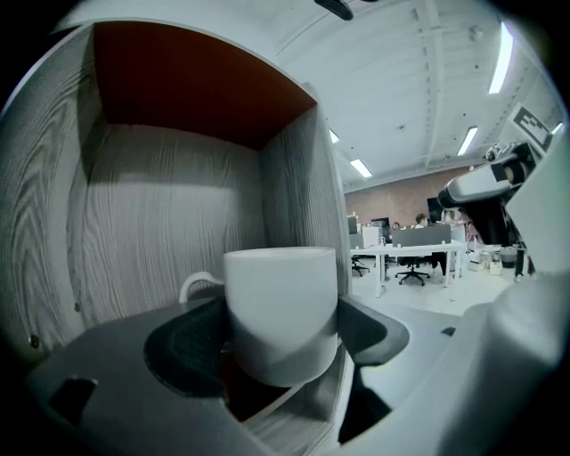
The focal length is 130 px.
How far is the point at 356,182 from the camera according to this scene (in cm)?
486.6

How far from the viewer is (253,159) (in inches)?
8.43

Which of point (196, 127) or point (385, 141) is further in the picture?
point (385, 141)

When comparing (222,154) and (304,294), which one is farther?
(222,154)

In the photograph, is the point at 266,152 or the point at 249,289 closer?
the point at 249,289

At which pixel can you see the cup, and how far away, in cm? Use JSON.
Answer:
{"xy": [280, 303], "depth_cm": 7.4}

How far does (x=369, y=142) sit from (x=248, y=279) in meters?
3.718

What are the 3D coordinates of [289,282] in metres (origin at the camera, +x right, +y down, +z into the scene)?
(0.002, 0.032, 0.075)

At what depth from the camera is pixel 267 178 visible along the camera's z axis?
0.210 metres

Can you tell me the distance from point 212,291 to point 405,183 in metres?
5.871

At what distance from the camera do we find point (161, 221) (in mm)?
120

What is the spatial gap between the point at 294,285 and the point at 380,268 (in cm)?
278.2

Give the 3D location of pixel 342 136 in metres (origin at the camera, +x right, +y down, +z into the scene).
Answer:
(1.175, -1.901, 2.357)

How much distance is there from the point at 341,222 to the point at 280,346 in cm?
12.2

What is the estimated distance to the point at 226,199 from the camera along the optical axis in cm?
17.8

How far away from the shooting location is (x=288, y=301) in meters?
0.074

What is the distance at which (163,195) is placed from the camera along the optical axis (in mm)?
122

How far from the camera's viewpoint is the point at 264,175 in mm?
217
